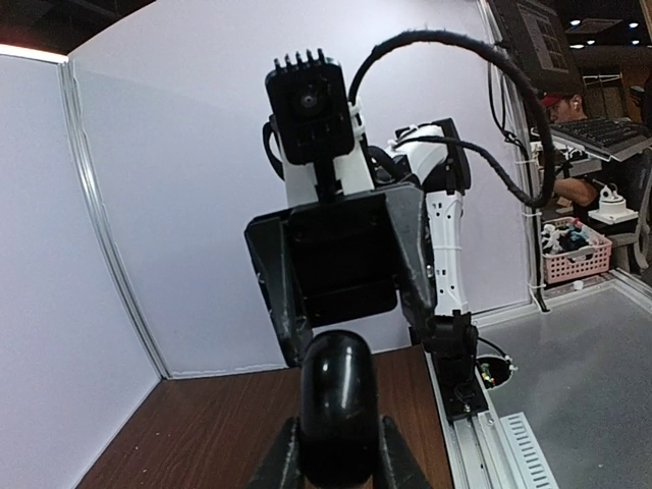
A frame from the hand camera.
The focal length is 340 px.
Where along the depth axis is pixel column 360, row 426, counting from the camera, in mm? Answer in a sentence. The estimated depth of pixel column 360, row 426 from the camera is 74 mm.
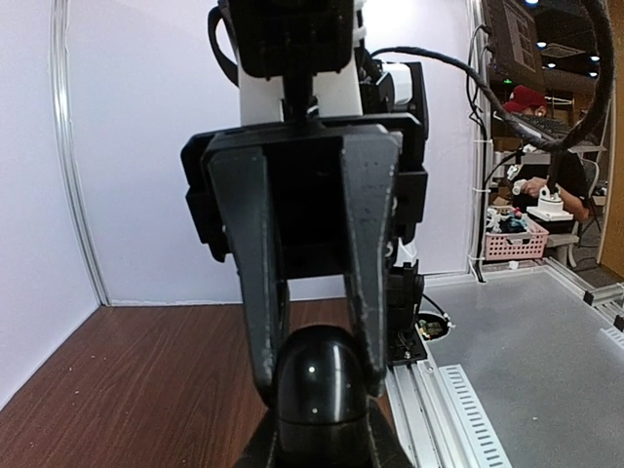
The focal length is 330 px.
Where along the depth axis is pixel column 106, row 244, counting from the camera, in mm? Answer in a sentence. The estimated depth of pixel column 106, row 244 from the camera is 764 mm.
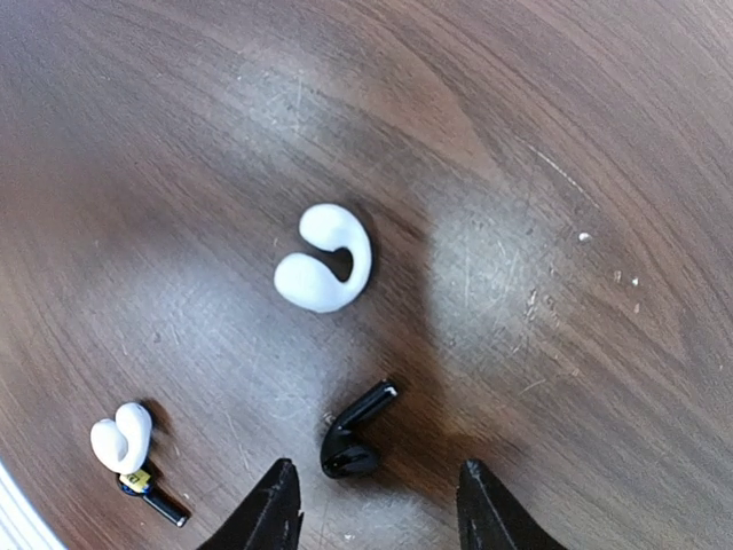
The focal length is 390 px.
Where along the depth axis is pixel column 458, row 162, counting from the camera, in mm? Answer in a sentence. The estimated depth of pixel column 458, row 162 from the camera is 103 mm.
